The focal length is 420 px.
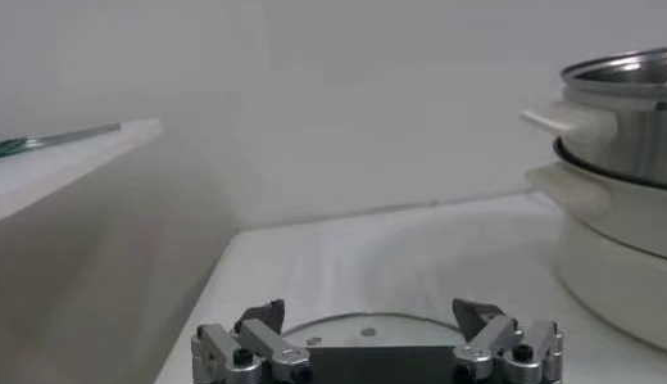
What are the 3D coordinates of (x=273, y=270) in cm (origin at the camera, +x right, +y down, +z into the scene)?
(-8.1, 10.6, 57.3)

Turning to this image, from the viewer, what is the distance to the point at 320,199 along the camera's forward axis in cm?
70.6

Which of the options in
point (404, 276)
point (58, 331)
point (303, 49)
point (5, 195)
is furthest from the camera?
point (58, 331)

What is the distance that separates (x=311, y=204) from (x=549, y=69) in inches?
16.89

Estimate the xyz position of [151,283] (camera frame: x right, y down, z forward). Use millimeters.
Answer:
(-324, 163, 756)

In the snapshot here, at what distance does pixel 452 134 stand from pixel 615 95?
1.190ft

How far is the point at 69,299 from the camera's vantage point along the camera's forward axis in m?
0.765

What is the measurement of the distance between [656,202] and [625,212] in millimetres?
27

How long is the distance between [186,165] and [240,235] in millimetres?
142

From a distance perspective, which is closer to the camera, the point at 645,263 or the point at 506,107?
the point at 645,263

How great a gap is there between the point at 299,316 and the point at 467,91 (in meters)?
0.423

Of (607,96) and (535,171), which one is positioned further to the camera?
(535,171)

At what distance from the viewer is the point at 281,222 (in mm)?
719

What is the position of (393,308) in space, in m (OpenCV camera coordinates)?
(0.065, 0.127, 0.453)

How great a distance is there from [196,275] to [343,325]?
412 millimetres

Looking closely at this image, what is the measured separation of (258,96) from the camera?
64.9 centimetres

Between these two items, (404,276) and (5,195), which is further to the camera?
(404,276)

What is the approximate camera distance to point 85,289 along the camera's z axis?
759 millimetres

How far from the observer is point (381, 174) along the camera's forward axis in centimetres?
69.2

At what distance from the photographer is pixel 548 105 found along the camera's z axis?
37.4 centimetres

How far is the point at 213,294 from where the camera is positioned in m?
0.536

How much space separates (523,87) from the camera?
25.49 inches

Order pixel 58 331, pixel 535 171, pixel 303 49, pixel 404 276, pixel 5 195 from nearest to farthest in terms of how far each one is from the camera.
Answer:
pixel 5 195 → pixel 535 171 → pixel 404 276 → pixel 303 49 → pixel 58 331
